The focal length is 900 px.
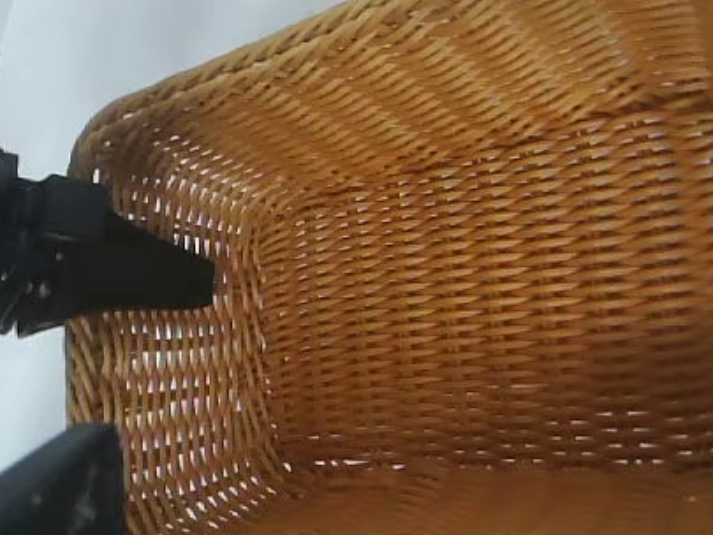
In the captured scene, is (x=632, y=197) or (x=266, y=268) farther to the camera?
(x=266, y=268)

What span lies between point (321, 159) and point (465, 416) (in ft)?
0.426

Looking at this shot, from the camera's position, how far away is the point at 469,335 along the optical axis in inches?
14.64

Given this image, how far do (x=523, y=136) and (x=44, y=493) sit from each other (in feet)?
0.964

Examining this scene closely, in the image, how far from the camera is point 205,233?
42.5 cm

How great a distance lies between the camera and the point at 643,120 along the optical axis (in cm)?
33.4

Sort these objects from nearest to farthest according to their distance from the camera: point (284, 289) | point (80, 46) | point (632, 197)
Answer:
point (632, 197) < point (284, 289) < point (80, 46)

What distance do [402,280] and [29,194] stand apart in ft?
0.514

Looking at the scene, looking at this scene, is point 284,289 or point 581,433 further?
point 284,289

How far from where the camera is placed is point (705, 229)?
1.026 ft

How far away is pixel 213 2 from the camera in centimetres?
54.4

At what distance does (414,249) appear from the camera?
0.395m

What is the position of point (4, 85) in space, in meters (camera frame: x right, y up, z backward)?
(-0.258, 0.135, -0.694)

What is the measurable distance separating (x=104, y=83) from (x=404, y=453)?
1.147ft

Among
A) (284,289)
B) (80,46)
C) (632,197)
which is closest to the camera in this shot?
(632,197)

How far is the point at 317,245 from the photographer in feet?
1.422

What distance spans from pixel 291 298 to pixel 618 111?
0.182 metres

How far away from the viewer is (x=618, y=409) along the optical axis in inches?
12.79

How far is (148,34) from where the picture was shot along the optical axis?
582 millimetres

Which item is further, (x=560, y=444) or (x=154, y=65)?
(x=154, y=65)

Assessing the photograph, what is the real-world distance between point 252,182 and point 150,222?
0.053m

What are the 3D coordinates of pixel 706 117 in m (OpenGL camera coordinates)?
(0.126, 0.054, -0.317)

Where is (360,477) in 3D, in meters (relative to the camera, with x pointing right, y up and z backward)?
(0.002, -0.090, -0.391)
